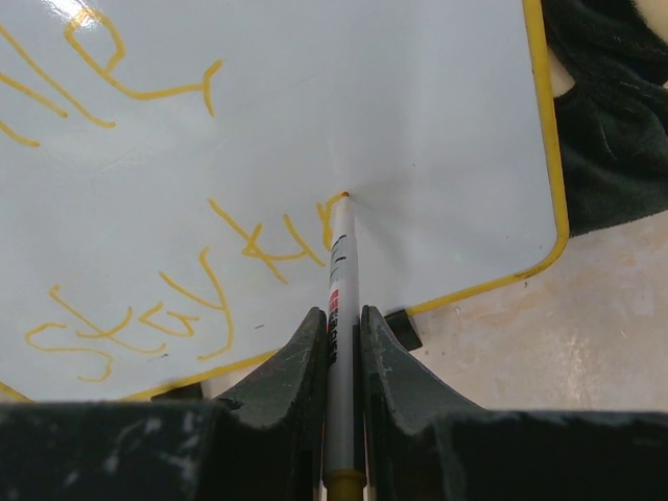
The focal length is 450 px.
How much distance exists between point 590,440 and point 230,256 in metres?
0.214

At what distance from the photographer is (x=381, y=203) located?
0.216 meters

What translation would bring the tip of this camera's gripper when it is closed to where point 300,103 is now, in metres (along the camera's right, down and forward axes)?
(-0.018, -0.081, 0.035)

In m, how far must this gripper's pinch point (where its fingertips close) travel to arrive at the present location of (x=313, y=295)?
0.106

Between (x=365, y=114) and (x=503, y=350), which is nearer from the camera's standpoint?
(x=365, y=114)

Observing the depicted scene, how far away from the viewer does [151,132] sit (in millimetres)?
189

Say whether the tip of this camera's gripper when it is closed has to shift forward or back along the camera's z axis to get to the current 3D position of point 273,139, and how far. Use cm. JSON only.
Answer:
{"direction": "forward", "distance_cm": 4.5}

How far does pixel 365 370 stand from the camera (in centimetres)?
9.6

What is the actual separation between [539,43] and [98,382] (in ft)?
1.018

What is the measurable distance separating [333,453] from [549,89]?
0.165m

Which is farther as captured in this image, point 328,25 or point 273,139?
point 273,139

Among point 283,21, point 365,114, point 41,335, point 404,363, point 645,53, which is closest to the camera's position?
point 404,363

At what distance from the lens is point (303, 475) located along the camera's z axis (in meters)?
0.069

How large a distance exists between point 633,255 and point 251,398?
264mm

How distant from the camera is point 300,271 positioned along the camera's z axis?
0.792ft

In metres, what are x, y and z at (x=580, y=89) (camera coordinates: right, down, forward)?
(0.153, -0.100, 0.270)

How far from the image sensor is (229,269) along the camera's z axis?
239 mm

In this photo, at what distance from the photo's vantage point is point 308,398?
8.1 cm

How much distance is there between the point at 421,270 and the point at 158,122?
0.147m

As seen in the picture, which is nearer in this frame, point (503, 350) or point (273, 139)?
point (273, 139)

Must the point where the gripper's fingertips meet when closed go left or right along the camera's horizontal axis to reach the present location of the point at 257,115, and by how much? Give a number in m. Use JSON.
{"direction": "left", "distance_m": 0.036}

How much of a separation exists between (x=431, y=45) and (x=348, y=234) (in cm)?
8.0

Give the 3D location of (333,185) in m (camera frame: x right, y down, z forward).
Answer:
(0.000, -0.030, 0.209)

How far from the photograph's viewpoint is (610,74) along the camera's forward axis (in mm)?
253

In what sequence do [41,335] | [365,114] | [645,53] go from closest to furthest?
[365,114] → [645,53] → [41,335]

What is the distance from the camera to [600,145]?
0.861 ft

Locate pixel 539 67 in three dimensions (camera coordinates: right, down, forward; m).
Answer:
(0.082, -0.073, 0.175)
